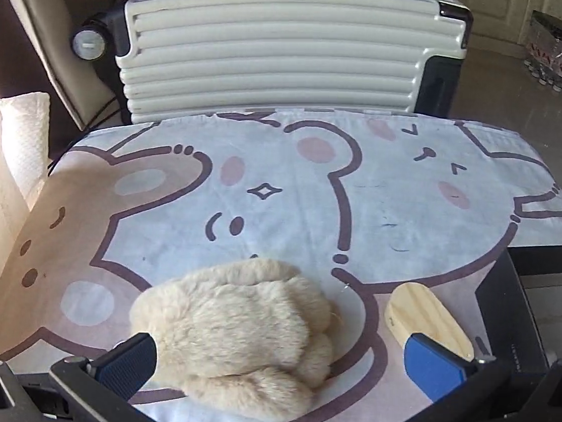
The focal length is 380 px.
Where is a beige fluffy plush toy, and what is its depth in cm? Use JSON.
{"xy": [248, 330], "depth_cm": 23.6}
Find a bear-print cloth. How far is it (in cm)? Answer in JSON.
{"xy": [281, 183], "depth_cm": 41.7}
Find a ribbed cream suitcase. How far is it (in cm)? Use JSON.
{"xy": [281, 53], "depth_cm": 43.6}
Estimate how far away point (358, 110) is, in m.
0.483
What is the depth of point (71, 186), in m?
0.432
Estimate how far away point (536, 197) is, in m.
0.411
